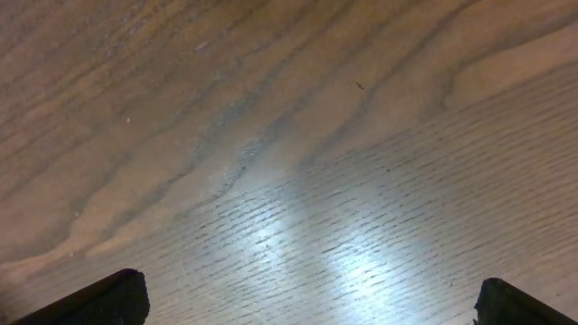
Operator: 500 millimetres: is the point at 359,275 farther than that from the camera?
Robot: no
Operator: So how far away from us is the point at 19,163 in this picture?
Robot: about 201 millimetres
Operator: distance from camera to the point at 99,300?
Robot: about 79 millimetres
Operator: is the camera less than 110 millimetres away from the point at 214,263
Robot: no
Operator: what depth is the point at 108,5 at
Robot: about 166 millimetres
Operator: camera to the point at 352,42 distance pls
Robot: about 162 millimetres
Operator: Checking: how far is the point at 165,307 from my camera right now?
Robot: about 231 millimetres
Operator: Next, the distance between the point at 165,307 and the point at 99,300.
Robot: about 169 millimetres
